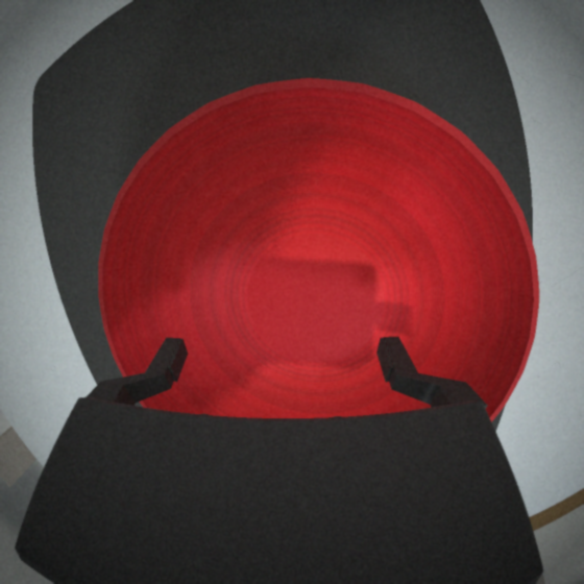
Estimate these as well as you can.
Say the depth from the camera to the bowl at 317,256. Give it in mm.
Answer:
Roughly 135 mm
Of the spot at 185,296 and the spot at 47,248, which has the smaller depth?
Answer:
The spot at 185,296
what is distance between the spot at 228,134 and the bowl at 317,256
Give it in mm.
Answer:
Roughly 71 mm
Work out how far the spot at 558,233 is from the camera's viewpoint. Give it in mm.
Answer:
Roughly 109 mm
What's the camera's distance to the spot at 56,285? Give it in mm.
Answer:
Roughly 185 mm
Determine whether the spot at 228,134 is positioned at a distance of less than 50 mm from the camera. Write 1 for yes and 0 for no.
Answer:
0
